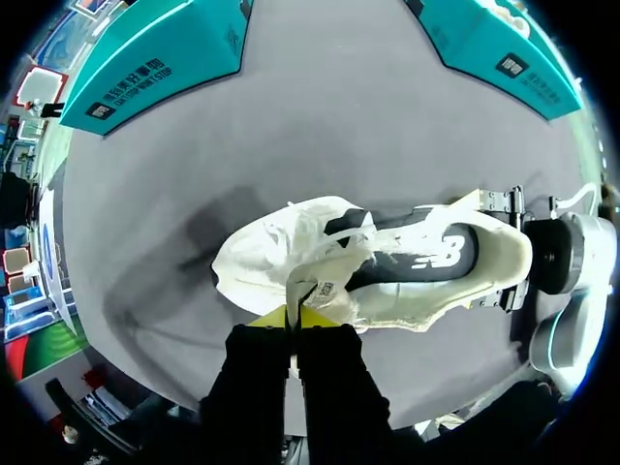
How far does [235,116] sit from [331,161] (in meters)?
0.132

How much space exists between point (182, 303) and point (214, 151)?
21.4 cm

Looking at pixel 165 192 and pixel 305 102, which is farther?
pixel 165 192

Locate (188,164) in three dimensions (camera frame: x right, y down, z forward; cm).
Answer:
(-15.0, -8.8, 22.9)

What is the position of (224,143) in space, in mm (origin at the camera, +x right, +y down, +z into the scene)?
(-95, -107, 220)

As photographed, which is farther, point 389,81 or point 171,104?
point 171,104

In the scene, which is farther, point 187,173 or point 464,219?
point 187,173

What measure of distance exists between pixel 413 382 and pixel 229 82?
20.04 inches

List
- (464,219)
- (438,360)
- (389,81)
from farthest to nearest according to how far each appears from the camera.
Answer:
(438,360), (389,81), (464,219)

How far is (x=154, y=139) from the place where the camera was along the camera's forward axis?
0.768 ft

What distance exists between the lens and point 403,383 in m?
0.217

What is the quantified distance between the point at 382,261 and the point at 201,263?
210 millimetres

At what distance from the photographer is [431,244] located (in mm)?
161

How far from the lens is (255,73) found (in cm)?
20.7

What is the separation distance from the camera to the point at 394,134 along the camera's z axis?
0.195 m

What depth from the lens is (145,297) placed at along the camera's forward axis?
0.848ft

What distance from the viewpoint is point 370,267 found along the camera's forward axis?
0.572 ft

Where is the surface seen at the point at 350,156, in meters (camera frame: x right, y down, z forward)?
(0.050, -0.080, 0.205)

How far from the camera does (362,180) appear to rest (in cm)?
20.5

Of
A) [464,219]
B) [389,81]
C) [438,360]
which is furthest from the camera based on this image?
[438,360]

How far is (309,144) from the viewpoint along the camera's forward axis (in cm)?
20.9

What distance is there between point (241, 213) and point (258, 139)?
0.286 feet

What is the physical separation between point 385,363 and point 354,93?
0.344 m
